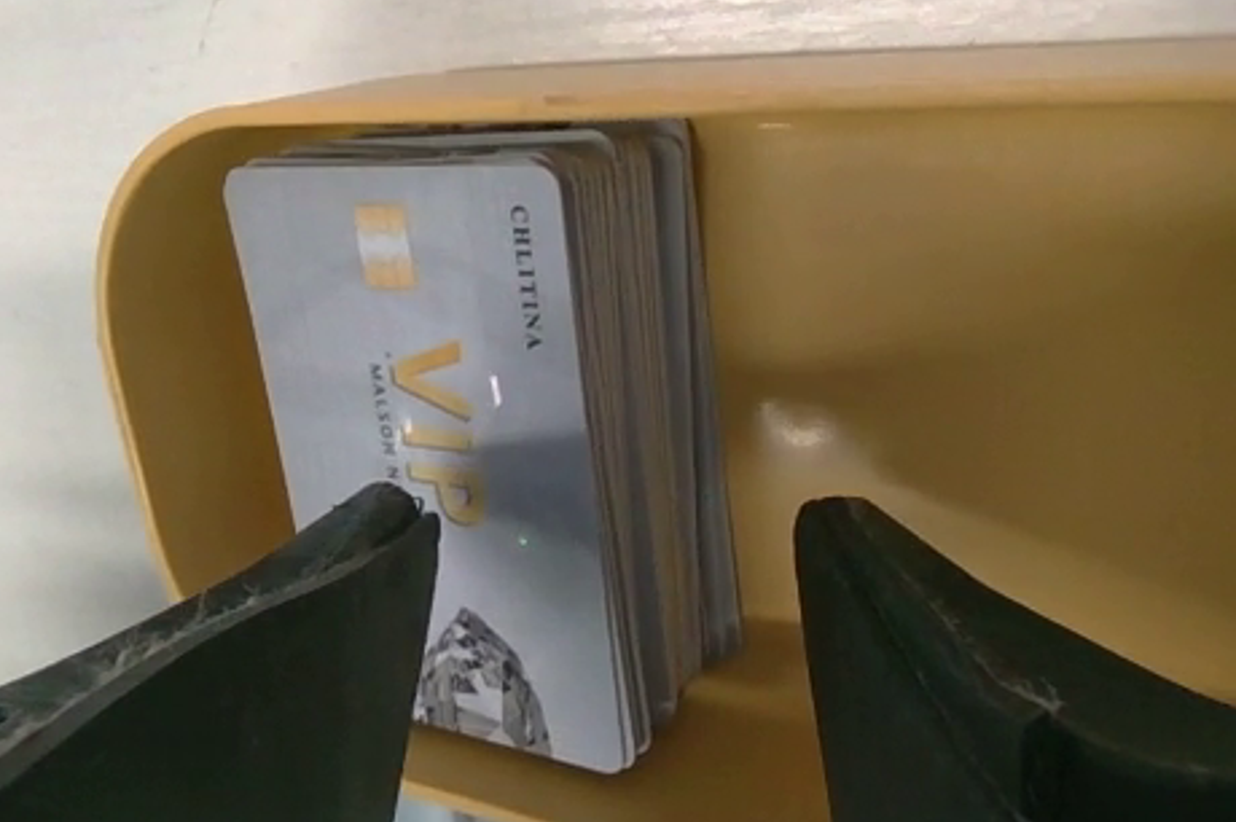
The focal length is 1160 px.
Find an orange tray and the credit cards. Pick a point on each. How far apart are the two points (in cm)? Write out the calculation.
Orange tray: pixel (1221, 329), depth ≈ 13.7 cm
Credit cards: pixel (442, 315), depth ≈ 14.9 cm
Difference across the image ≈ 9.5 cm
Depth difference = 14.9 - 13.7 = 1.2 cm
Distance = √(difference across the image² + depth difference²) = √(9.5² + 1.2²) = 9.6 cm
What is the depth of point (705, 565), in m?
0.171
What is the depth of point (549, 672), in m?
0.162
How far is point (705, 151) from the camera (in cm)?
15.9
